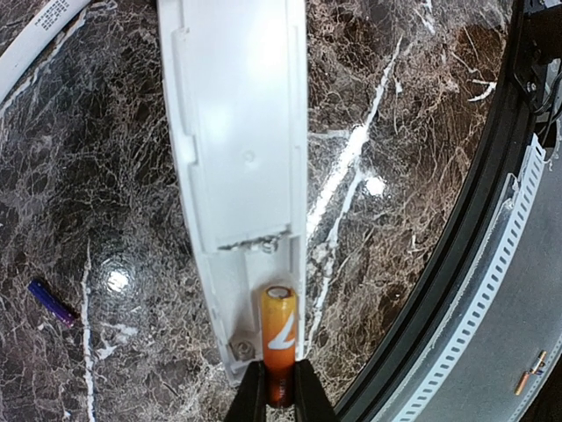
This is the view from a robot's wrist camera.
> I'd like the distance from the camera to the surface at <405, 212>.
Approximately 221 millimetres.
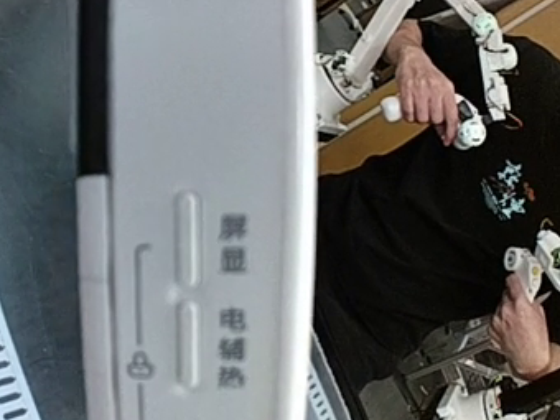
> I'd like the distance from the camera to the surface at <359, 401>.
Approximately 714 millimetres.
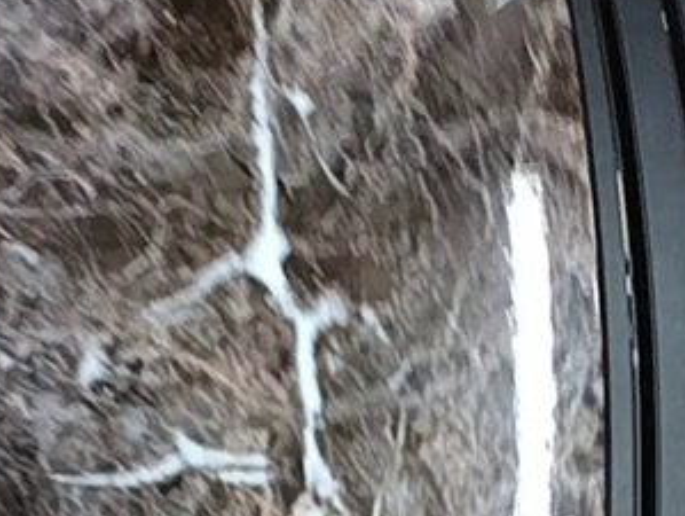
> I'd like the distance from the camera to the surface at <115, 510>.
Approximately 232 millimetres.
